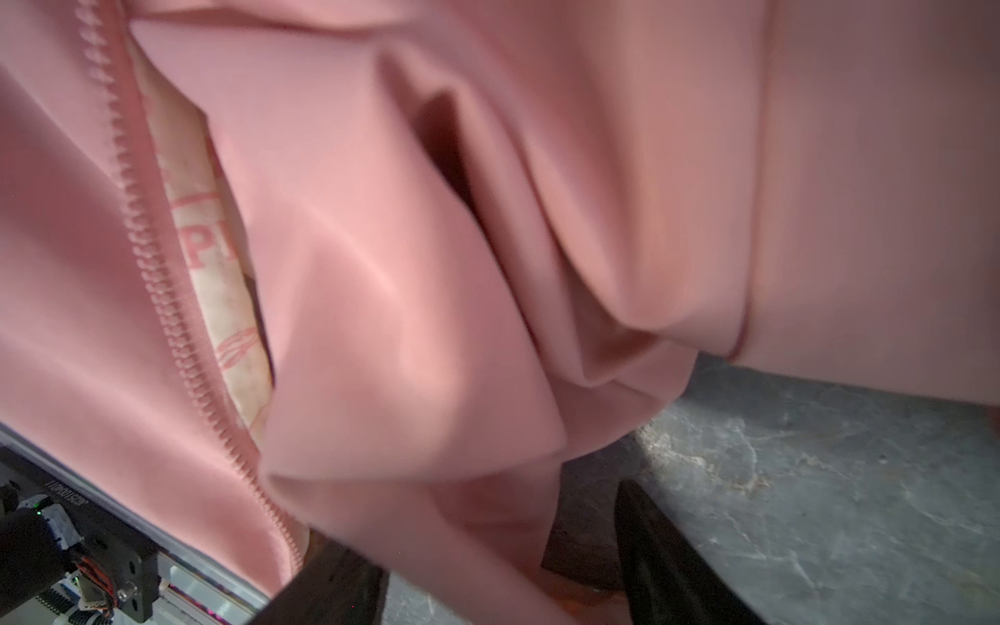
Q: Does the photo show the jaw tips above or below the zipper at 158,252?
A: below
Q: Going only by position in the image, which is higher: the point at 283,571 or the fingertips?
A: the fingertips
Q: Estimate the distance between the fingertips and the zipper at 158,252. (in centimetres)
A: 11.1 cm
